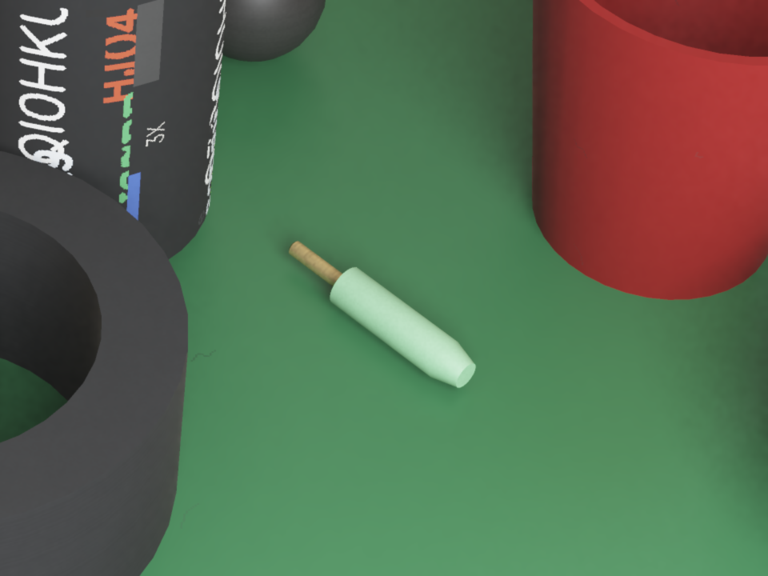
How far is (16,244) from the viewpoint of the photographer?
0.550 m

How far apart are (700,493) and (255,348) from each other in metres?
0.112

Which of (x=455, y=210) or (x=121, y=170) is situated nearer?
(x=121, y=170)

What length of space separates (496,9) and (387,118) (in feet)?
0.196

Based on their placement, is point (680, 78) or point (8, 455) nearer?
point (8, 455)

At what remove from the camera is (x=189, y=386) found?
1.901 ft

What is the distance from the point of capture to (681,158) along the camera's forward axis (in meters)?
0.574

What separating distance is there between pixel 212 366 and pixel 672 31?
0.155 m

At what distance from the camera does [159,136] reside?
0.567 meters

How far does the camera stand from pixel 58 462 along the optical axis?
49.6 centimetres

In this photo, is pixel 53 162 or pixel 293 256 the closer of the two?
pixel 53 162

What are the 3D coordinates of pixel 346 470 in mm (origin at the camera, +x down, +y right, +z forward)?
(42, -9, 567)

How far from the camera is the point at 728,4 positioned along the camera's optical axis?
0.633 m

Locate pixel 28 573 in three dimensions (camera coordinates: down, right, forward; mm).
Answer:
(58, -73, 501)

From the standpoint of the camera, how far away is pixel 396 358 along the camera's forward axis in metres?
0.594

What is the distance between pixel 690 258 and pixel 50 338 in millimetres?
159

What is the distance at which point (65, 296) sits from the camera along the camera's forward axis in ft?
1.803
